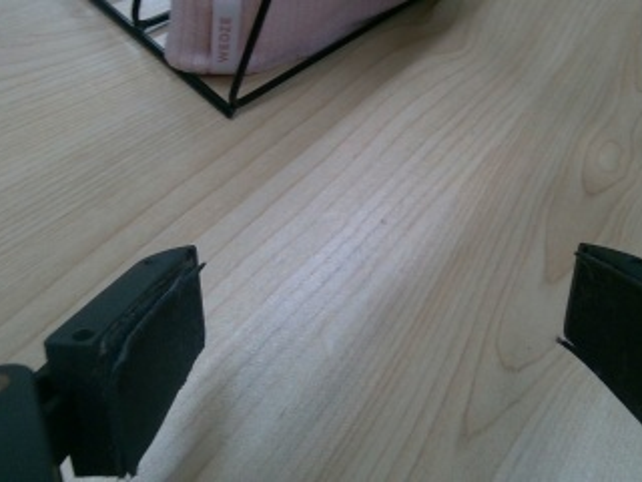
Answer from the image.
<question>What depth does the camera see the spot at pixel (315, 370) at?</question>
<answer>Maybe 5.5in.</answer>
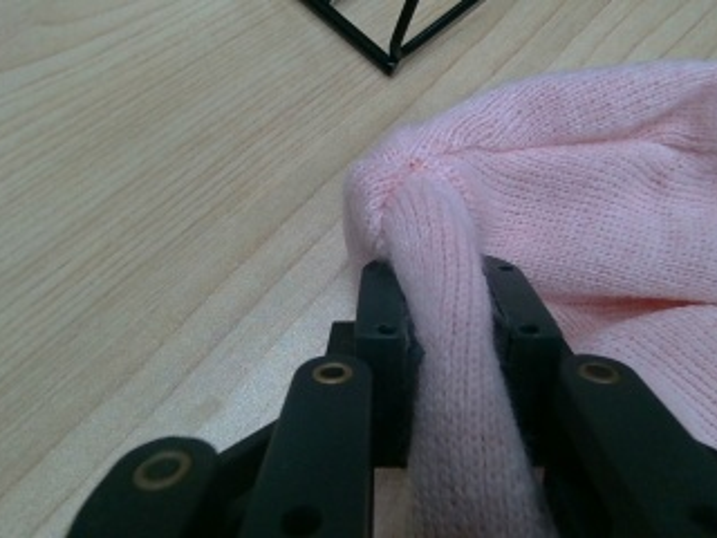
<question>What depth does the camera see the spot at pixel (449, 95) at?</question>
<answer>Maybe 5.7in.</answer>
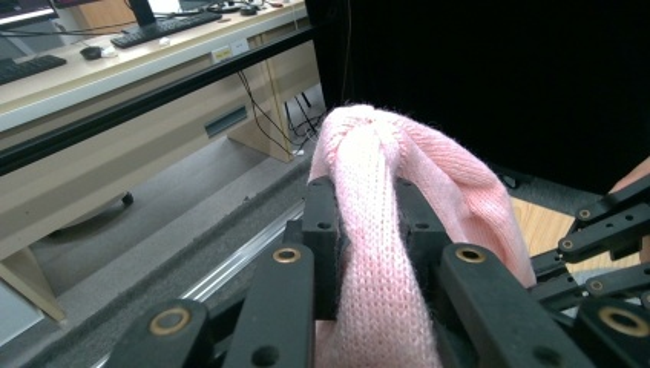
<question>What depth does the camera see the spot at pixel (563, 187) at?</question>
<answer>Maybe 51.6in.</answer>
